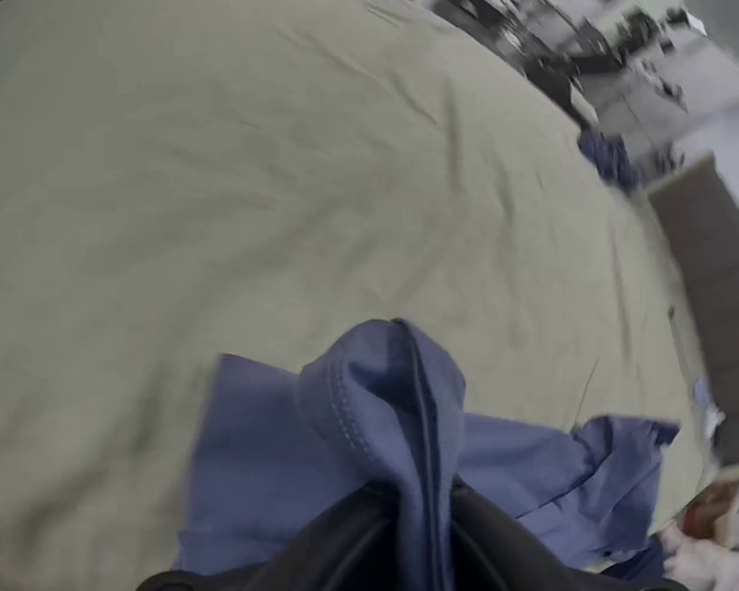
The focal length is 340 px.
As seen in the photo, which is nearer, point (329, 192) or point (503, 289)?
point (329, 192)

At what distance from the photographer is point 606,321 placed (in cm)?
44.4

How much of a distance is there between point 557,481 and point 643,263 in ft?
2.516

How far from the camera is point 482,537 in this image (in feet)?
0.198

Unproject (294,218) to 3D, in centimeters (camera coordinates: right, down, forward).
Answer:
(-5.9, -6.0, 25.5)

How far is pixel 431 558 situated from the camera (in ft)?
0.215

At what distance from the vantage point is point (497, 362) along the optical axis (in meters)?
0.292

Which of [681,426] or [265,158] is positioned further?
[681,426]

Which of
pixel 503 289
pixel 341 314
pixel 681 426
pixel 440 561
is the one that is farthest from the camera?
pixel 681 426

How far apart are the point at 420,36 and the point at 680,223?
1.130 meters

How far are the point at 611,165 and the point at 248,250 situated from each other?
3.558ft

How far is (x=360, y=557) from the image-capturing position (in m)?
0.064

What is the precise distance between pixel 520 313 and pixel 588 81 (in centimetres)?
437.6

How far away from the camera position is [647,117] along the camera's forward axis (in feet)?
6.744

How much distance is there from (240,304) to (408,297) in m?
0.133

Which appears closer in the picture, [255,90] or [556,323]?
[255,90]

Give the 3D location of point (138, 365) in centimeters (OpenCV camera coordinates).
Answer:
(-13.8, 3.7, 16.8)

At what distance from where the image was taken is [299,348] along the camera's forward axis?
21.7 centimetres

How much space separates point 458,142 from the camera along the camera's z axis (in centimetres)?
42.6

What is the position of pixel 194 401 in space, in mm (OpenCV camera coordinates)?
(-104, 59, 175)

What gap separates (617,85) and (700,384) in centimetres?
356.4

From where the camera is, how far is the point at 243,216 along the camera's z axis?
0.236 metres

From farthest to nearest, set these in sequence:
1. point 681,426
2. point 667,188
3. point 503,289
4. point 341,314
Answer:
point 667,188
point 681,426
point 503,289
point 341,314
